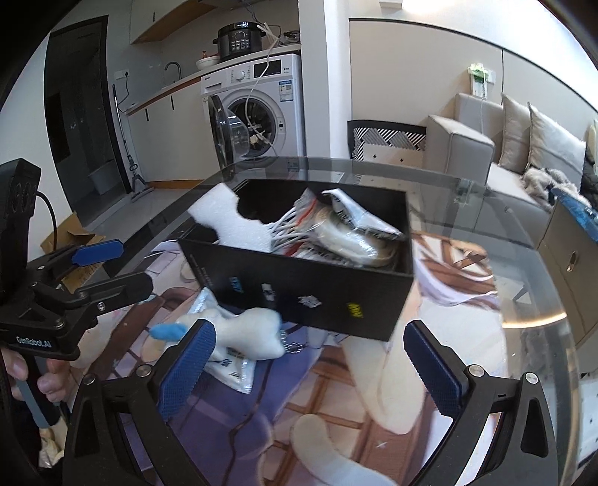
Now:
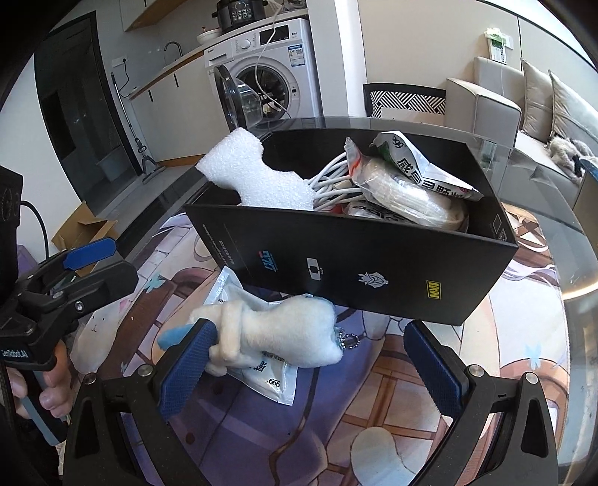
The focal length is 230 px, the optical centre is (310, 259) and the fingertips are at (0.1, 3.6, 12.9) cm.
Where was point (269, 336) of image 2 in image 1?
[234, 338]
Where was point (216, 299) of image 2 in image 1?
[196, 311]
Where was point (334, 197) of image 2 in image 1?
[290, 239]
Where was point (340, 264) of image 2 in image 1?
[287, 290]
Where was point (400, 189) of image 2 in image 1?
[338, 234]
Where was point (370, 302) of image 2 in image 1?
[311, 320]
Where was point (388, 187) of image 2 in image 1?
[328, 232]
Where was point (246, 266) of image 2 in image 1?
[220, 288]
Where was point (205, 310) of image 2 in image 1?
[188, 318]
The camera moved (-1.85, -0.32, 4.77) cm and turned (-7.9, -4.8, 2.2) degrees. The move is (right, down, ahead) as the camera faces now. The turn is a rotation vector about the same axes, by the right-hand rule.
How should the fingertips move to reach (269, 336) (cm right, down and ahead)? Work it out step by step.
Match in image 1: (234, 338)
Lens distortion: too large to triangulate
Depth by eye ≈ 10.5 cm
Right of the camera ≈ -2.0 cm
Down from the camera ≈ 3.7 cm
From the fingertips = (right, down, depth) − fingertips = (-2.0, 3.7, 10.5) − (0.1, 3.6, 12.9) = (-2.1, 0.1, -2.4) cm
Would the fingertips close on that exact spot? maybe
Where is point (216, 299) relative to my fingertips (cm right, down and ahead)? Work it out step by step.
Match in image 1: (196, 311)
Lens distortion: too large to triangulate
Depth by eye ≈ 14.3 cm
Right of the camera ≈ -6.3 cm
Down from the camera ≈ 2.7 cm
From the fingertips = (right, down, depth) − fingertips = (-6.3, 2.7, 14.3) − (0.1, 3.6, 12.9) = (-6.4, -0.9, 1.4) cm
Would the fingertips close on that exact spot? no
